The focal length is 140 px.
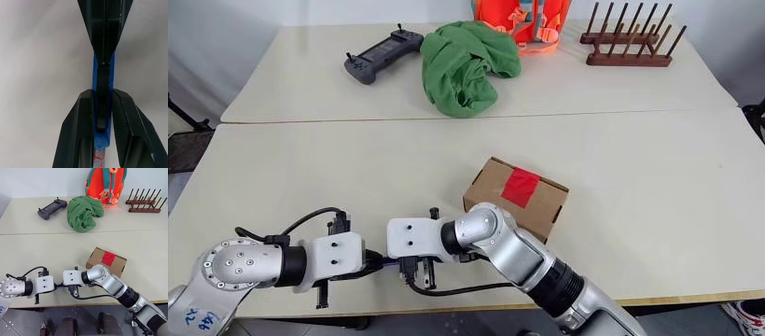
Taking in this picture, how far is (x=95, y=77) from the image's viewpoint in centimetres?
9.2

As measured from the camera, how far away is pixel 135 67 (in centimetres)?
9.7

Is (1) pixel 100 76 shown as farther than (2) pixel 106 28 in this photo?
Yes

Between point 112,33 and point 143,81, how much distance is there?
0.05m

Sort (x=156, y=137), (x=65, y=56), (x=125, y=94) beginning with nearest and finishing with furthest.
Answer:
(x=156, y=137) < (x=125, y=94) < (x=65, y=56)

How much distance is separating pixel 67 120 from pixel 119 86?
4.9 centimetres

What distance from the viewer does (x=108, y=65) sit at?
91 millimetres

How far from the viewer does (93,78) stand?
0.305 ft

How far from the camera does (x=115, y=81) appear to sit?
0.330 feet

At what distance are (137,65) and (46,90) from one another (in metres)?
0.07

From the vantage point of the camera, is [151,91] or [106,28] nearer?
[106,28]

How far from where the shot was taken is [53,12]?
121 mm

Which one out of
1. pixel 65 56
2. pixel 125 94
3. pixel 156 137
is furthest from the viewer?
pixel 65 56

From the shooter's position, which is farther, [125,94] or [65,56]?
[65,56]

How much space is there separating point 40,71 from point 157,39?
95mm

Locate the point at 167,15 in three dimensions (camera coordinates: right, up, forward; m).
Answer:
(0.060, 0.049, 0.094)

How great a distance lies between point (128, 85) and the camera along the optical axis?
0.10 metres

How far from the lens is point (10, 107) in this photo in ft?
0.42

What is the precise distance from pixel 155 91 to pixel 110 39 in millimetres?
51

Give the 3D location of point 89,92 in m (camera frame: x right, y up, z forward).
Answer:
(0.004, -0.005, 0.084)

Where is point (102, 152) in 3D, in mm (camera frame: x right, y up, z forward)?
(13, -48, 95)

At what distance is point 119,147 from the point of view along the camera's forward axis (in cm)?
7.1
